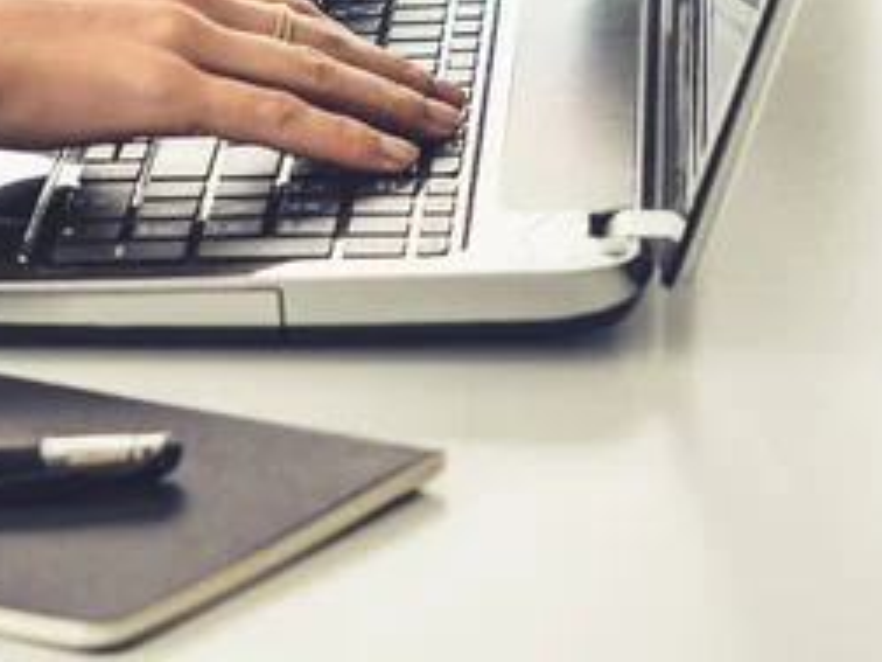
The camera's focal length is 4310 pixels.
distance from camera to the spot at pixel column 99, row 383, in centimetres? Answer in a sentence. The depth of the spot at pixel column 99, row 383 is 111.1 cm.
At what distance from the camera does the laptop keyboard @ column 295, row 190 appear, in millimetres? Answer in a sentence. Relative to the camera, the laptop keyboard @ column 295, row 190 sits at a depth of 1165 mm.
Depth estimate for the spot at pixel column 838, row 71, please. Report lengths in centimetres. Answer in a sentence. The estimated depth of the spot at pixel column 838, row 71 from the camera is 128.7 cm.
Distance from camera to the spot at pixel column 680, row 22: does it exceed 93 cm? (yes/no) Yes
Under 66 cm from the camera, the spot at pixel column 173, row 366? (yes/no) No
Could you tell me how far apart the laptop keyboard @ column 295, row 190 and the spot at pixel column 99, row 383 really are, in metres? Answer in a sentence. In the real scene, the laptop keyboard @ column 295, row 190 and the spot at pixel column 99, row 383 are separated by 0.091 m, point to point.
